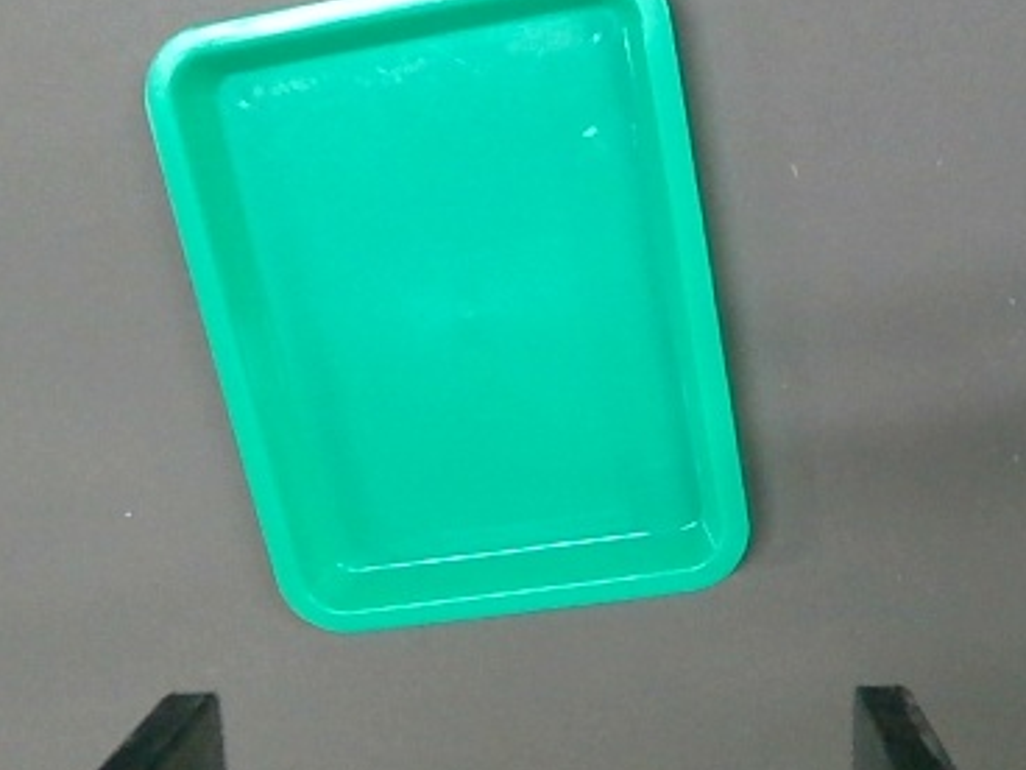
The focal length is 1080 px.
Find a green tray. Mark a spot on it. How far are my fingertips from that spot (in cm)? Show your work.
Where the fingertips would meet: pixel (542, 761), depth ≈ 16.4 cm
Green tray: pixel (439, 207), depth ≈ 56.7 cm
Ahead = object depth − fingertip depth = 56.7 − 16.4 = 40.3 cm
Right of the fingertips ≈ -8.0 cm
Down from the fingertips ≈ -13.8 cm
Total distance = √(ahead² + right² + down²) = √(40.3² + (-8.0)² + (-13.8)²) = 43.3 cm
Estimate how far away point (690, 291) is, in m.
0.540
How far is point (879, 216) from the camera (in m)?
0.552
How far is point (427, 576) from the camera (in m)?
0.616
